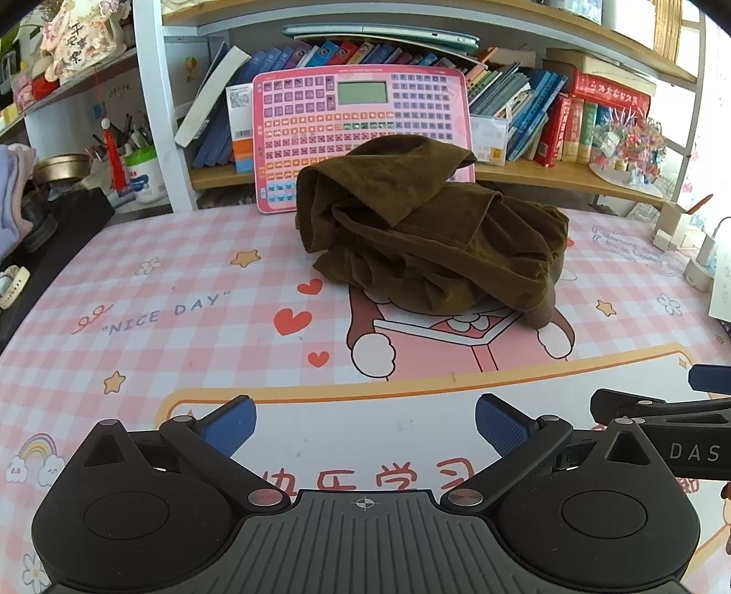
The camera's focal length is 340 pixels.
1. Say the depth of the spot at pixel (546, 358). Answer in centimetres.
25.4
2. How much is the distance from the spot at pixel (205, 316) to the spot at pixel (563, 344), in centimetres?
32.6
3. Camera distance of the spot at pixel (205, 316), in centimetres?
29.7
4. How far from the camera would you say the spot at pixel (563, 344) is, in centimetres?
26.4
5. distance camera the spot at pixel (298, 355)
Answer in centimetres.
26.3
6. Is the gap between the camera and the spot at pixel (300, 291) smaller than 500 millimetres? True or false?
true
